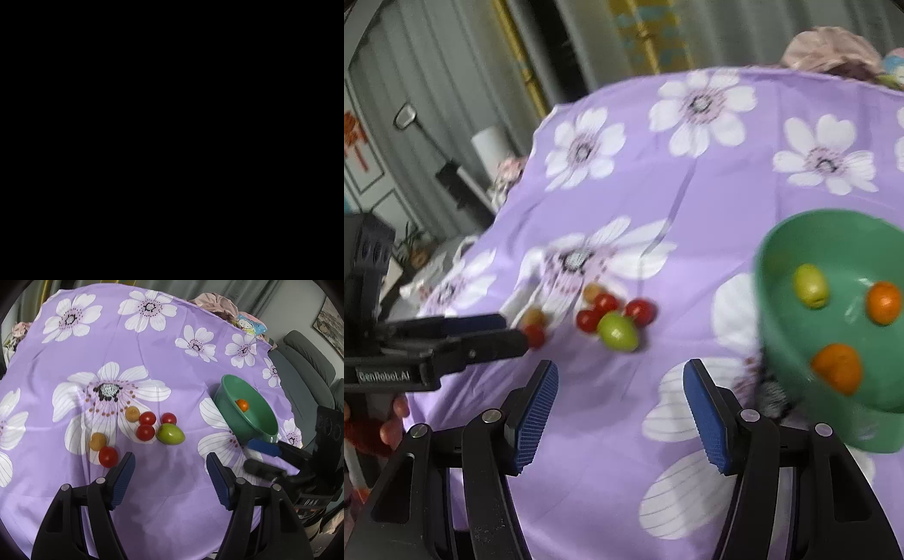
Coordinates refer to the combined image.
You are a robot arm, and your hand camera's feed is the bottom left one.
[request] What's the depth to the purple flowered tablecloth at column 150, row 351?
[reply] About 39.0 centimeters.
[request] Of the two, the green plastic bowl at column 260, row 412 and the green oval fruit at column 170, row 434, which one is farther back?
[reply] The green plastic bowl lies farther out.
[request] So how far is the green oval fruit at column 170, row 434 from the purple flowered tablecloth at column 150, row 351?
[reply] The distance is about 32.1 centimeters.
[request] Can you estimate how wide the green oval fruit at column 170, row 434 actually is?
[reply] Roughly 4.4 centimeters.
